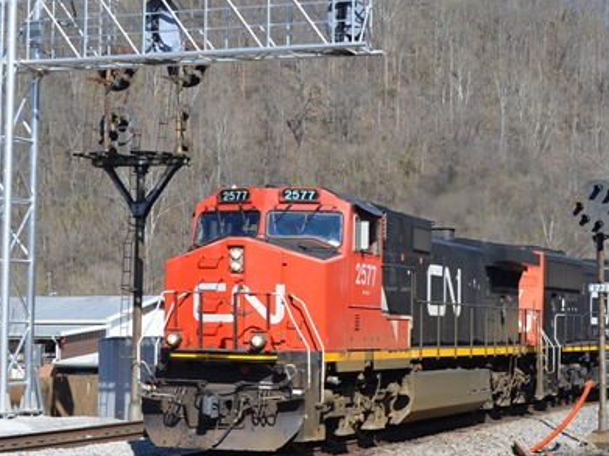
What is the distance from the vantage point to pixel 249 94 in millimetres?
71171

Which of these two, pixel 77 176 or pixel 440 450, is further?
pixel 77 176

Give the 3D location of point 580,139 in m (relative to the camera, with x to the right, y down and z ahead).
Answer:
(11.92, -3.84, 51.61)

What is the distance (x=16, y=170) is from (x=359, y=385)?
1224 cm

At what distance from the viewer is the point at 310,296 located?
51.4 ft

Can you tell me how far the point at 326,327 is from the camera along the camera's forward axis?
1576 cm

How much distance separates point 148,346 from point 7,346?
112 inches

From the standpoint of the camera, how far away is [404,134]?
4785cm

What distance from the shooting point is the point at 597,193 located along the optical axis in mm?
19132

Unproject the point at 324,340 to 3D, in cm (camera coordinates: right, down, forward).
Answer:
(27, 147, 1571)

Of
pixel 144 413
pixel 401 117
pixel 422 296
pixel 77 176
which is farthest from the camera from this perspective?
pixel 77 176

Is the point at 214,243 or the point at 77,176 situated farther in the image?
the point at 77,176

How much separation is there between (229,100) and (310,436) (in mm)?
54828

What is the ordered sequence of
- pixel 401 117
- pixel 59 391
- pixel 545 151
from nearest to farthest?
pixel 59 391
pixel 545 151
pixel 401 117

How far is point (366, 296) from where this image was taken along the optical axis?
17.1 metres

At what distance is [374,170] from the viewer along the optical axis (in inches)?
1898

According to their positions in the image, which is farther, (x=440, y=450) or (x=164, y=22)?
(x=164, y=22)

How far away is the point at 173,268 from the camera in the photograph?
16.5 metres

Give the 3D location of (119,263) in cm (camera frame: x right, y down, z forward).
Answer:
(-992, 191, 6451)

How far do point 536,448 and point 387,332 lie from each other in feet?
10.9

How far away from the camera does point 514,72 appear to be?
6429cm

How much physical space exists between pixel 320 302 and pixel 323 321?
254 mm

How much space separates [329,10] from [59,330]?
90.8ft
